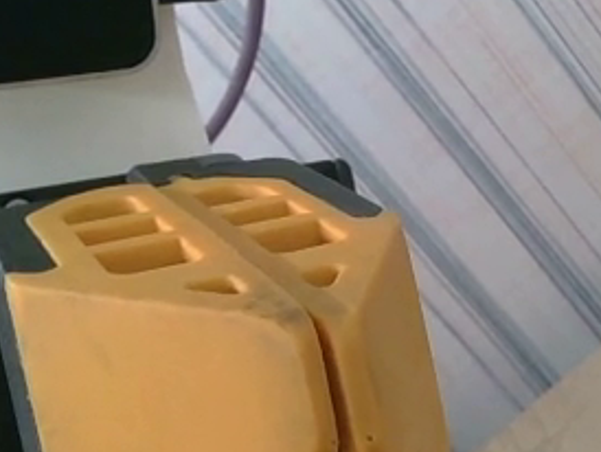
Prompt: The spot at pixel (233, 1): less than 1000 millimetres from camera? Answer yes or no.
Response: yes

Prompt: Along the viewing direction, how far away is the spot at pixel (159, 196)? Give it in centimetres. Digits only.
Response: 13.2

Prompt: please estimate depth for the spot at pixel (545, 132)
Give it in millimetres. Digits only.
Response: 707

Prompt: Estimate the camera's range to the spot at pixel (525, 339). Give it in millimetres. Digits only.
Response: 745

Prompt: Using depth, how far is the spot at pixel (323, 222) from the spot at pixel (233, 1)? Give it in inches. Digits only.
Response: 22.1

